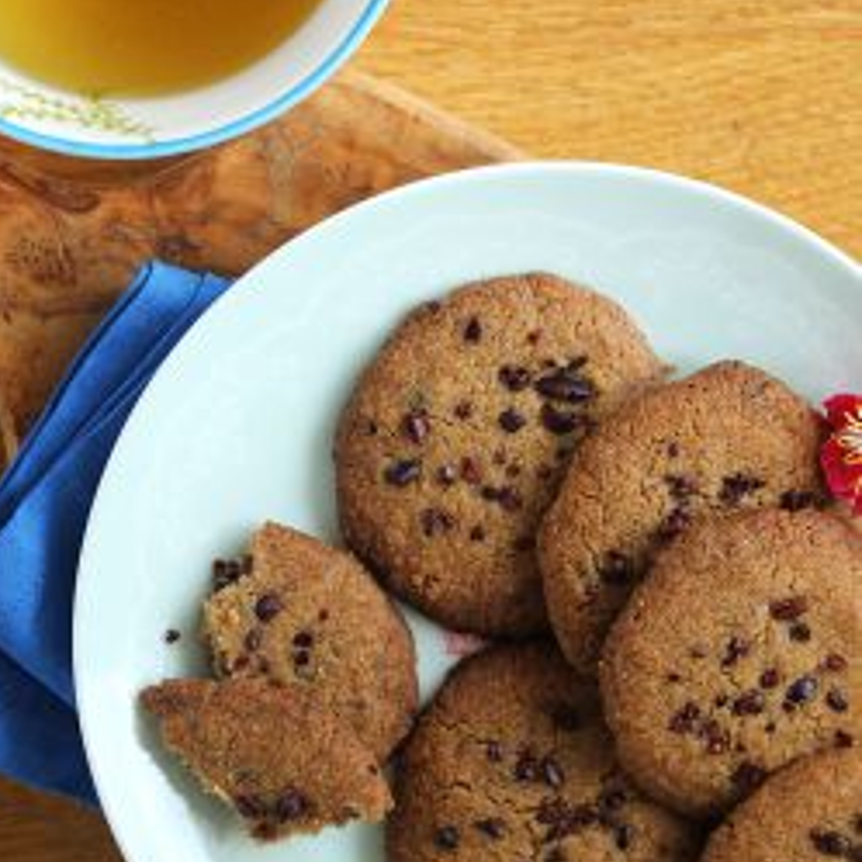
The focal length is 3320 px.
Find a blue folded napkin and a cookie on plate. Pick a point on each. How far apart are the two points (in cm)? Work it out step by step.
Blue folded napkin: pixel (50, 541), depth ≈ 61.2 cm
Cookie on plate: pixel (479, 441), depth ≈ 60.6 cm
Difference across the image ≈ 8.1 cm
Depth difference = 61.2 − 60.6 = 0.6 cm
Distance = √(difference across the image² + depth difference²) = √(8.1² + 0.6²) = 8.1 cm
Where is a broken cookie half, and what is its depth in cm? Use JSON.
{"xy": [268, 756], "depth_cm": 59.1}
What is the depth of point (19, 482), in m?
0.61
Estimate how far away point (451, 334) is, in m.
0.61
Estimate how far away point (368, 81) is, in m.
0.62
